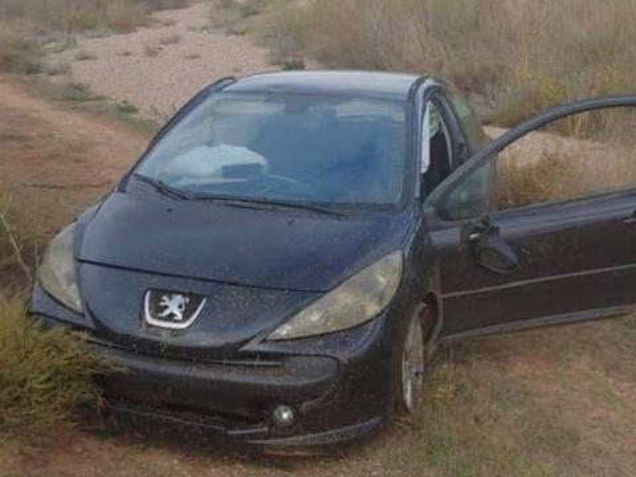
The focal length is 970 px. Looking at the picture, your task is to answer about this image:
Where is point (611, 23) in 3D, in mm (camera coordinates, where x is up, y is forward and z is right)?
(2955, 13486, 4024)

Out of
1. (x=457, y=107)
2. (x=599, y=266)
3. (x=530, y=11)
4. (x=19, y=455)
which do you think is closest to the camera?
(x=19, y=455)

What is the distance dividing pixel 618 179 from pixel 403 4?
1060 centimetres

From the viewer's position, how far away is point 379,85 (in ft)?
17.1

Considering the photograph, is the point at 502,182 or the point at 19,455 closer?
the point at 19,455

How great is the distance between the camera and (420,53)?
14.6m

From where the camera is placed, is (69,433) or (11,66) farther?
(11,66)

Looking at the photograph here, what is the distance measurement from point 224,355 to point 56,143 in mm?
7985

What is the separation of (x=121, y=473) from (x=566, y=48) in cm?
1126

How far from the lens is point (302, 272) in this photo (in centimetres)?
380

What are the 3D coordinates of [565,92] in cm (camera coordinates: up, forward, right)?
(179, 1201, 302)

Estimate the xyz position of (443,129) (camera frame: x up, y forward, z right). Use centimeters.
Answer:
(60, 533, 68)

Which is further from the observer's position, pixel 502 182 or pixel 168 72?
pixel 168 72

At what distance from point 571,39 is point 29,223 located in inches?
370

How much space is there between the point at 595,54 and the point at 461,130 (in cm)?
841

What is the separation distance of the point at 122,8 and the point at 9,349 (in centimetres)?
3047

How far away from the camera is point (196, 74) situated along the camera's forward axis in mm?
18510

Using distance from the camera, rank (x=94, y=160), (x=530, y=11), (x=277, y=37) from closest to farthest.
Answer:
(x=94, y=160) < (x=530, y=11) < (x=277, y=37)

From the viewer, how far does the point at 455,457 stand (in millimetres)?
3889

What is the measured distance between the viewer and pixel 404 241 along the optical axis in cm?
410

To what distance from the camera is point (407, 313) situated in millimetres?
3928

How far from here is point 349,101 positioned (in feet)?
16.4

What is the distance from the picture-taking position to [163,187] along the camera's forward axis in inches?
182
